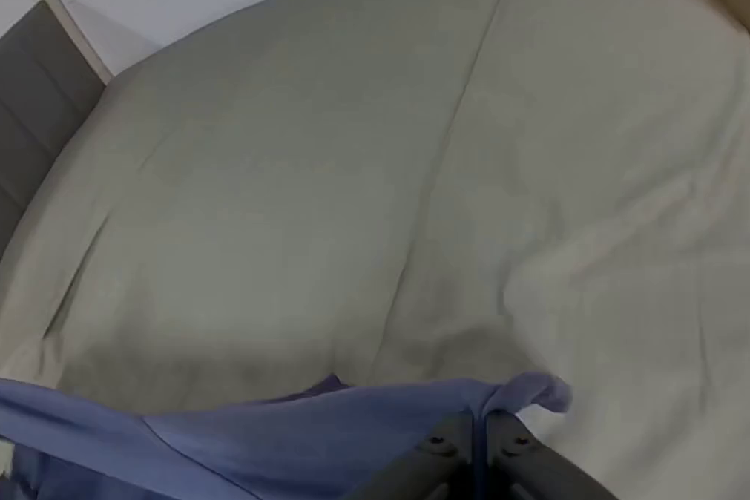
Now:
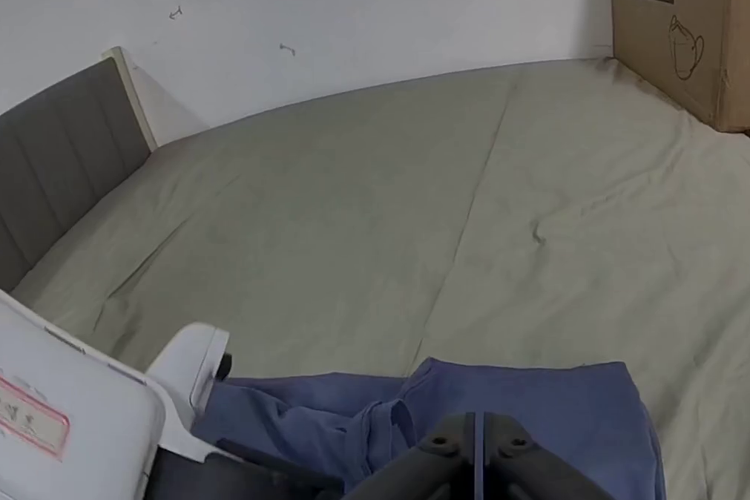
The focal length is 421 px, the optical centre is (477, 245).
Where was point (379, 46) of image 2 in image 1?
out of view
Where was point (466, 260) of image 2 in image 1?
[397, 344]
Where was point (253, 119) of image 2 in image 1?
[203, 33]
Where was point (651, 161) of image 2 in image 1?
[699, 140]
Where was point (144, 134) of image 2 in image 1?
[94, 68]
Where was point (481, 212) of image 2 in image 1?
[429, 238]
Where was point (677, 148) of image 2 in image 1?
[738, 114]
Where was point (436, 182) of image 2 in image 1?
[378, 164]
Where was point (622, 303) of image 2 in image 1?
[608, 463]
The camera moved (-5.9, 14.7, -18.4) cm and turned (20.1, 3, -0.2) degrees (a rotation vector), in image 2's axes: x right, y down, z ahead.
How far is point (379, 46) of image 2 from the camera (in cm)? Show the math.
In image 1: out of view, so can't triangulate
Depth by eye ≈ 106.8 cm
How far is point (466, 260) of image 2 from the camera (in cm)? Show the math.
In image 1: (397, 344)
Lens distortion: small
With the camera's turn undone = (397, 344) rotated by (-20.1, -3, 0.2) degrees = (358, 524)
Disparity in y = 524 - 260 = 264 px
Pixels from centre = 524 - 245 = 279 px
Depth = (focal length * move down - pixels from centre * move ahead) / disparity = (421 * 14.7 - 279 * (-18.4)) / 264 = (6188.7 - (-5133.6)) / 264 = 11322.3 / 264 = 42.9 cm
